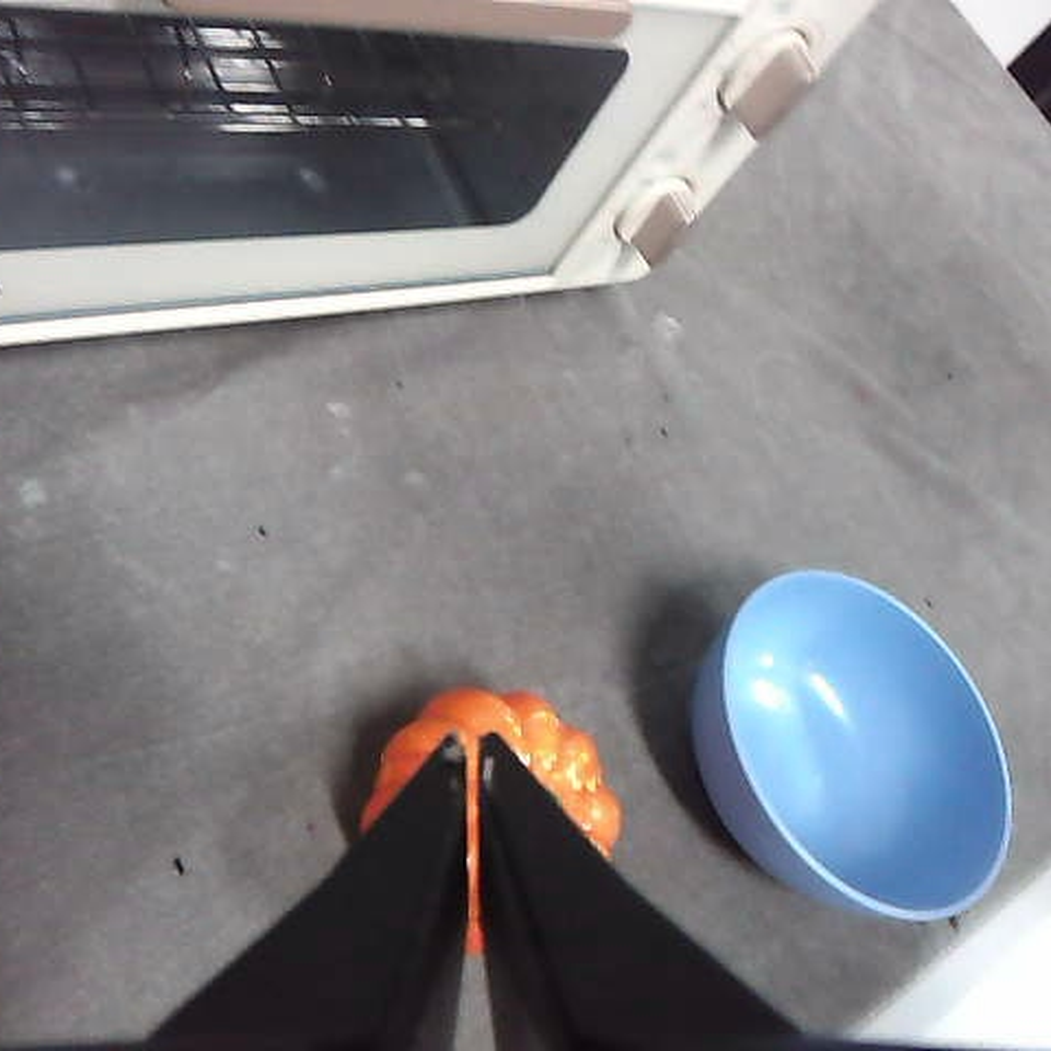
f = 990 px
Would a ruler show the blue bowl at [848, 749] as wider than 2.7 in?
Yep.
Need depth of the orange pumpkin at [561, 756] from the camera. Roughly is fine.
13 in.
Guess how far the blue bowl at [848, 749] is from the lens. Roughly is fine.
17 in.
